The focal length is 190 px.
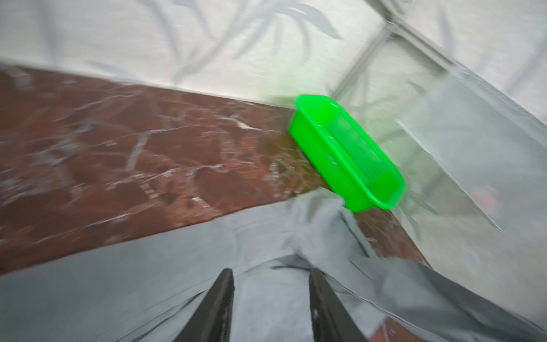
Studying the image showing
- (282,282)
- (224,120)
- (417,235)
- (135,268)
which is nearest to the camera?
(135,268)

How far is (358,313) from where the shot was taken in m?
0.357

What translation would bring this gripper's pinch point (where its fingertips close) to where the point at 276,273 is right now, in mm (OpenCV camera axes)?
(8, 102, 211)

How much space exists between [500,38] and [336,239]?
623 mm

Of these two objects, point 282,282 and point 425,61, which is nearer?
point 282,282

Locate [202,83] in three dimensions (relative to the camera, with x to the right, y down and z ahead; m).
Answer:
(-0.190, -0.221, 0.521)

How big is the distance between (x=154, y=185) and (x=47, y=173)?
0.121m

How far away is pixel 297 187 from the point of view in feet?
1.562

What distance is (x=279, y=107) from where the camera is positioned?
671 mm

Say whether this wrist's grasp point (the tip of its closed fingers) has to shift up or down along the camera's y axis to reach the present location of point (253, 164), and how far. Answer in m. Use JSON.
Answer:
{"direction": "up", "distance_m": 0.063}

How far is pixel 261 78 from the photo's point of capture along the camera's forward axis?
1.974ft

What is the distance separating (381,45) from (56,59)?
869 mm

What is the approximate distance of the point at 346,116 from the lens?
26.66 inches

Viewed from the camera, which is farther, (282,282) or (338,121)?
(338,121)

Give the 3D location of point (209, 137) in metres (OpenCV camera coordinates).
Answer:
(-0.140, -0.068, 0.426)

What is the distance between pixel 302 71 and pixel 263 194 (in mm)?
458

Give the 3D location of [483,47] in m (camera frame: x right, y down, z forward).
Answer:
(0.552, -0.300, 0.500)

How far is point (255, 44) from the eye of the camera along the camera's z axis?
50.9 centimetres

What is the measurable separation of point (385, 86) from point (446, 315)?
0.645 m

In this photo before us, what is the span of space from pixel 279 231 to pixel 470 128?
56.2 cm

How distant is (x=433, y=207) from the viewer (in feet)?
1.989

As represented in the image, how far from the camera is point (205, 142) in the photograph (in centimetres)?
41.4

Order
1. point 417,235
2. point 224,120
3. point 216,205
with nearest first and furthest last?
point 216,205 < point 224,120 < point 417,235

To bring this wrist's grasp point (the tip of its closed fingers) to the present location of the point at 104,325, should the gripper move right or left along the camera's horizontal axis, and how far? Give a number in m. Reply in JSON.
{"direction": "left", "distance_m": 0.175}

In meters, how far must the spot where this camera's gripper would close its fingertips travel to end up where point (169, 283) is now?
0.216

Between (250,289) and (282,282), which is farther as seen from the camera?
(282,282)

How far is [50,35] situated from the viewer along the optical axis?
12.92 inches
